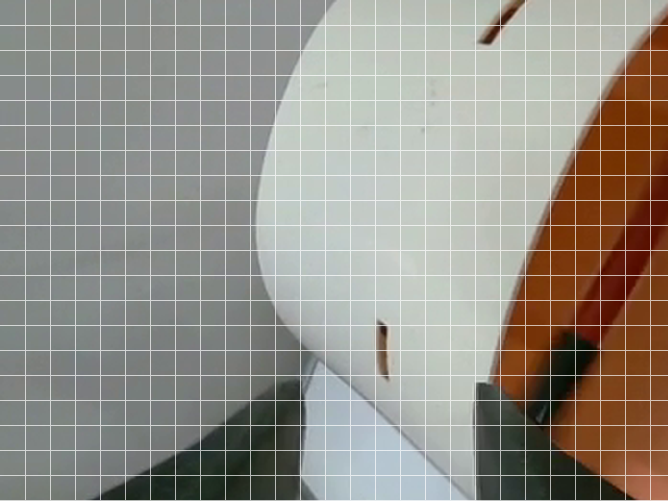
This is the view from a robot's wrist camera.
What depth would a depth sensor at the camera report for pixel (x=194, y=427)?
75.3 centimeters
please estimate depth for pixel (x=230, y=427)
11.6 centimeters
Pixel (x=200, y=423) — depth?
75.5 centimeters
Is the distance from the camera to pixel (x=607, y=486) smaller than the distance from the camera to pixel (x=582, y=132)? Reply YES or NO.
YES
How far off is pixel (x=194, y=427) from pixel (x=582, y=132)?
63.2 centimeters
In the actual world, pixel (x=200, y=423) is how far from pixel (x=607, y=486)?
70.2 centimeters
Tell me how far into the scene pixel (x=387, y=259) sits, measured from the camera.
24.7 centimeters
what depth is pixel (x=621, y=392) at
22.3 centimeters
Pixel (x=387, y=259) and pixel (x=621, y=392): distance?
8.6 centimeters
